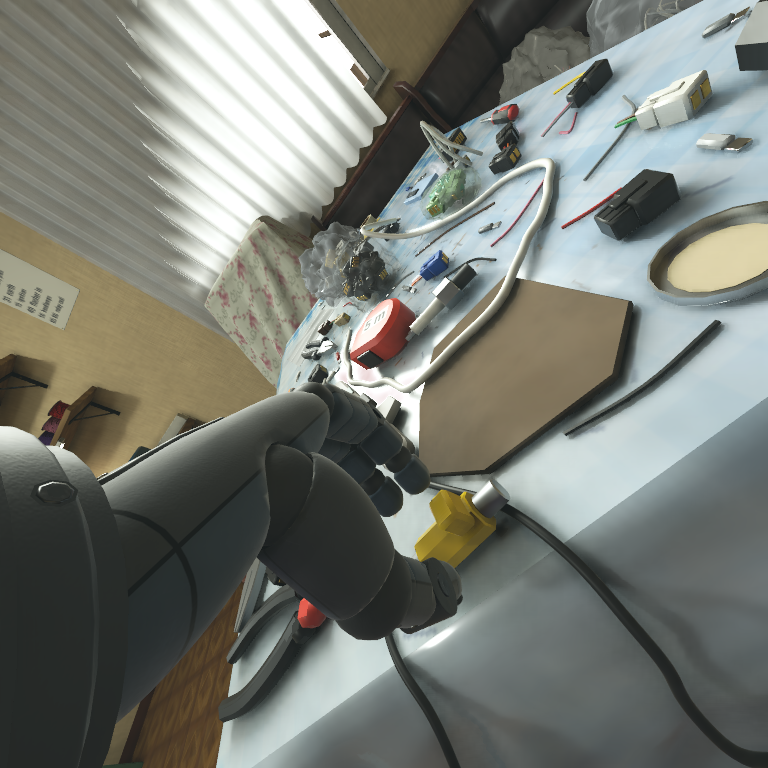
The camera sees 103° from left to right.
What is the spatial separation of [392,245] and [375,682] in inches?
21.06

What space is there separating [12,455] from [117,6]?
1565 millimetres

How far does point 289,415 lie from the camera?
8.6cm

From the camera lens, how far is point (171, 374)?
161.0cm

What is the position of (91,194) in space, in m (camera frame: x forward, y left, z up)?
(1.108, 1.077, 0.698)

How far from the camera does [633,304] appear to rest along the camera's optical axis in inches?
5.70

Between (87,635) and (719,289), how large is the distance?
0.653 feet

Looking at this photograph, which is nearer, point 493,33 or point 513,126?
point 513,126

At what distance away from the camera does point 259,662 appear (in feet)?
0.763

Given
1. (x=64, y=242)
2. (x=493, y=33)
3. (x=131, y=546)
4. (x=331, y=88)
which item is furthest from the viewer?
(x=64, y=242)

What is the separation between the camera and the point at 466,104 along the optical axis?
3.398 ft

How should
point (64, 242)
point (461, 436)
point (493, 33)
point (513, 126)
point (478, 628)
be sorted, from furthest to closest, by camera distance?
point (64, 242)
point (493, 33)
point (513, 126)
point (461, 436)
point (478, 628)

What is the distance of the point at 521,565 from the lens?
0.419 feet

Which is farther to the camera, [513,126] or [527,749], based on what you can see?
[513,126]

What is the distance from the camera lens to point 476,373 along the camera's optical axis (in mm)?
199

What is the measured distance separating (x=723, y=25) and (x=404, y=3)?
4.415 feet

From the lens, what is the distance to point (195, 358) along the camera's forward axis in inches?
62.26

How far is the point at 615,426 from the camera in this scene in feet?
0.415

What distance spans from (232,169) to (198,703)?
8.992ft

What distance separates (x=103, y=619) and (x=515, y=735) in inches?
7.31

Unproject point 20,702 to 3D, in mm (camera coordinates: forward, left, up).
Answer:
(27, 33, -29)

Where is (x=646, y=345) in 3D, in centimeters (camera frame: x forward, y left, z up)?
(13.3, -11.6, 1.7)

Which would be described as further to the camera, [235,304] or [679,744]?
[235,304]
